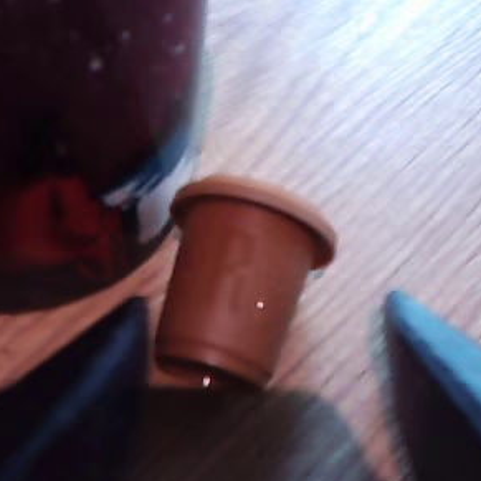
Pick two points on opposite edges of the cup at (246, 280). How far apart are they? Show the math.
Physical size ~ 2.9 cm
Edge pixels: (233, 384), (259, 183)
Size in pixels = sqrt((259 - 233)**2 + (384 - 183)**2) = 203 px
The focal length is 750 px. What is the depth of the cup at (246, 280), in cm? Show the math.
Distance = focal length * physical size / size in pixels = 750 * 2.9 / 203 = 10.7 cm
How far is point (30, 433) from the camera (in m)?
0.086
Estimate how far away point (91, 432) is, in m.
0.101
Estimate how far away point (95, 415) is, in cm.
10.2
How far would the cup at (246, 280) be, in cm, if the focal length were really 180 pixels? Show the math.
Distance = focal length * physical size / size in pixels = 180 * 2.9 / 203 = 2.6 cm
